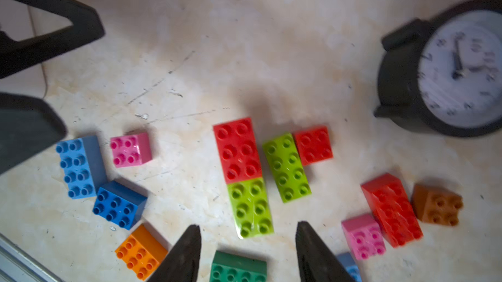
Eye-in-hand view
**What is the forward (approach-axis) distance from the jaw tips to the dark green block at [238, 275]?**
0.058 m

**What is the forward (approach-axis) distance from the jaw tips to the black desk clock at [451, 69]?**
0.108 m

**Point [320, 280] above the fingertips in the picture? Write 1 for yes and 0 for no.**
0

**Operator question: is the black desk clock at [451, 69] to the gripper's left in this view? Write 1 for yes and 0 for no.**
0

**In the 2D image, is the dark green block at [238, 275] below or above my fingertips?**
below

